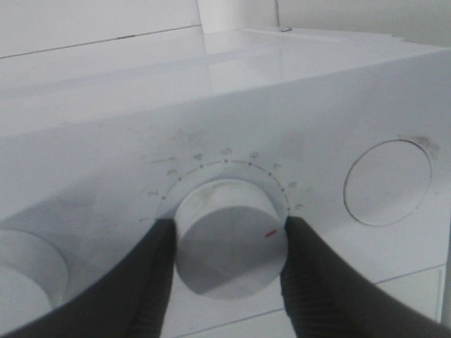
Not the length, the width: how wide is the flat round disc at (x=387, y=181)?
1. 2.4 centimetres
2. 3.8 centimetres
3. 1.5 centimetres
2. 3.8 centimetres

